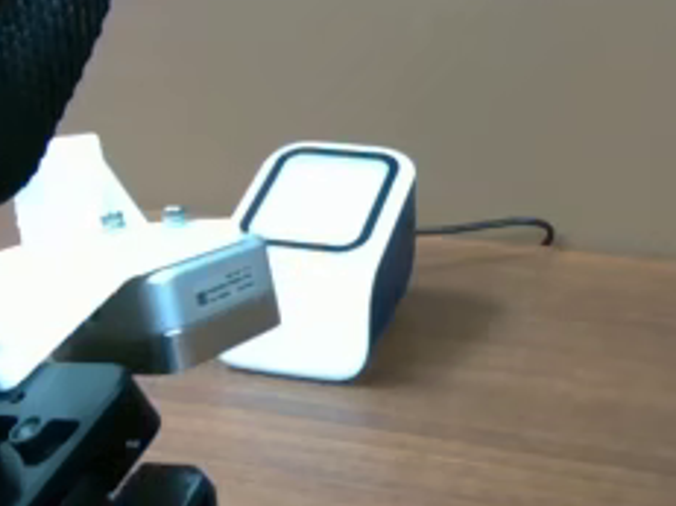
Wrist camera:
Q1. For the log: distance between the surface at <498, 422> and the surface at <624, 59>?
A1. 25.4 centimetres

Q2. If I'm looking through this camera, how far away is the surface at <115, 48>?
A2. 69.3 centimetres

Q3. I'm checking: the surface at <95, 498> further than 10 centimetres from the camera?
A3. yes

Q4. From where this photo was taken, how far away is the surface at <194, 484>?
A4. 18.3 centimetres

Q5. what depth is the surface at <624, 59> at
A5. 56.6 centimetres

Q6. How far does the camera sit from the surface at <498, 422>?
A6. 44.3 centimetres

